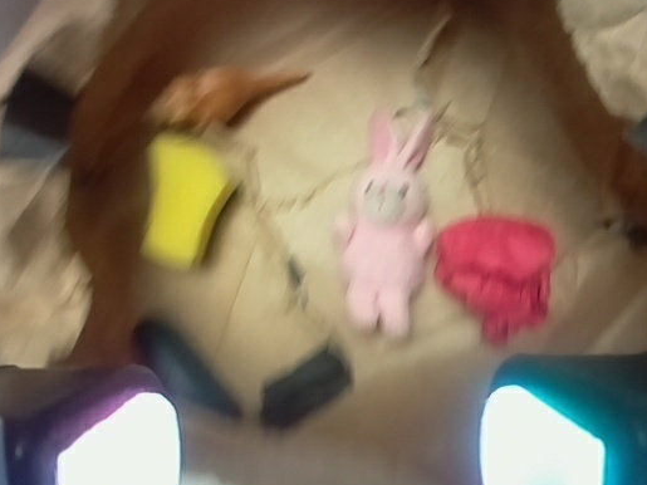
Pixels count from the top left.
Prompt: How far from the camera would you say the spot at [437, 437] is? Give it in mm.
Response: 194 millimetres.

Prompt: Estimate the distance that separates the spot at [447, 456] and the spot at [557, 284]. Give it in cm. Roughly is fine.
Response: 10 centimetres.

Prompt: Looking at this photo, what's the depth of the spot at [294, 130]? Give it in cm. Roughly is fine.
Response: 22 centimetres.

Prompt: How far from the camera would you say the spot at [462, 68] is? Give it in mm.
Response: 211 millimetres.

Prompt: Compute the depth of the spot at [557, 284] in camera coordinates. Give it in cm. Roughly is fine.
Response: 19 centimetres.

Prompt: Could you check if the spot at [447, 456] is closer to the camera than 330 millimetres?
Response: Yes.

